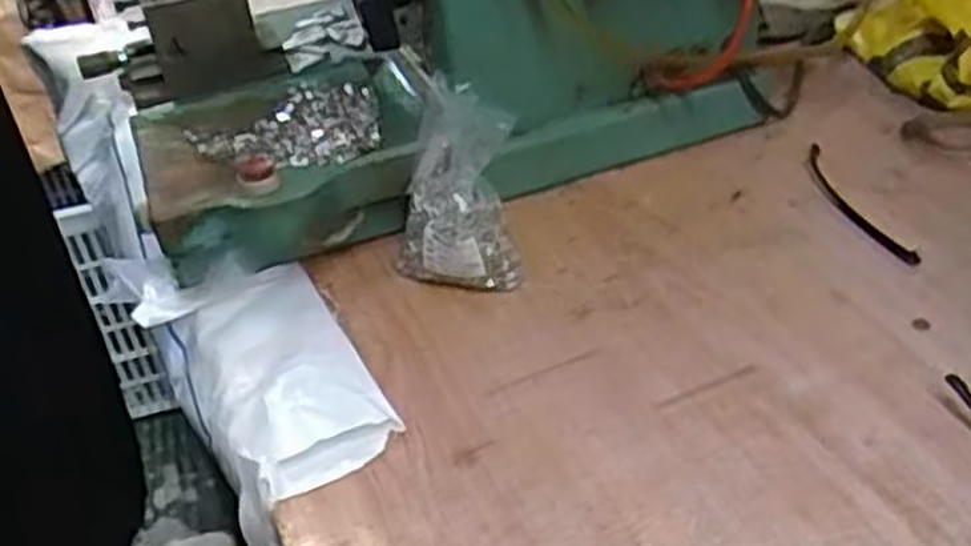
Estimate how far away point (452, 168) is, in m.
0.55
